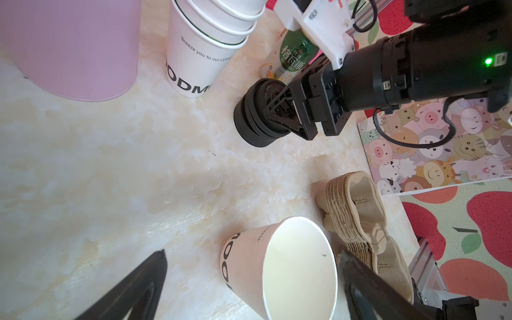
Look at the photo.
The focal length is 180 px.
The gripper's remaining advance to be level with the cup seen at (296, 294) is 1.8 in.
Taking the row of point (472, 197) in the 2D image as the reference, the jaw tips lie below it.
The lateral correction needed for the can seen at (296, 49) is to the right.
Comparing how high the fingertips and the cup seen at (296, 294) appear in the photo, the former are higher.
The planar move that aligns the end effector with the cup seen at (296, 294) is 1.9 in to the right and 4.6 in down.
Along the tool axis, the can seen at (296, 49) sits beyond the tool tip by 11.0 in.
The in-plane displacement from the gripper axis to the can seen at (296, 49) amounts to 3.1 in to the right and 4.1 in up.
